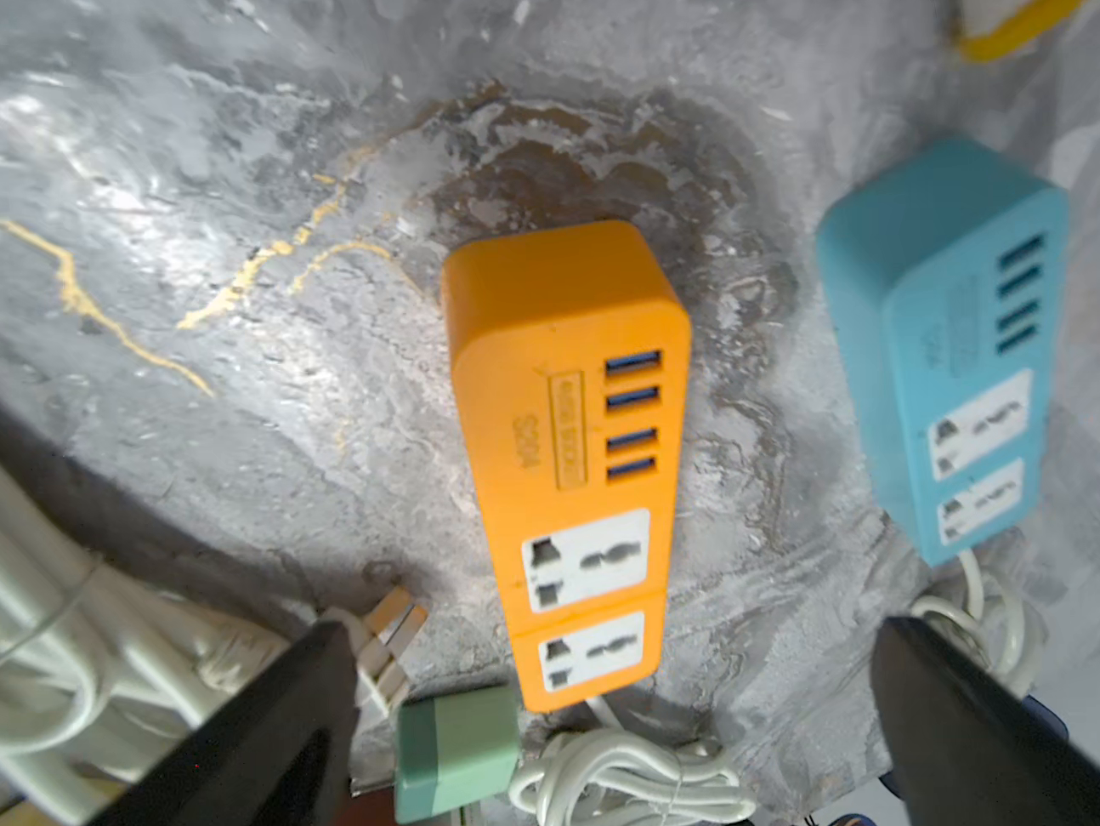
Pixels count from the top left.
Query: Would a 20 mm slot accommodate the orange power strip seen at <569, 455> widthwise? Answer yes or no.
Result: no
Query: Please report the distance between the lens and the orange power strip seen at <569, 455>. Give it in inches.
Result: 5.0 in
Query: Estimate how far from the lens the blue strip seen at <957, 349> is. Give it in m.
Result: 0.150 m
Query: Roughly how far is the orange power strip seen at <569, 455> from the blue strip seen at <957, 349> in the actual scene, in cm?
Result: 10.5 cm
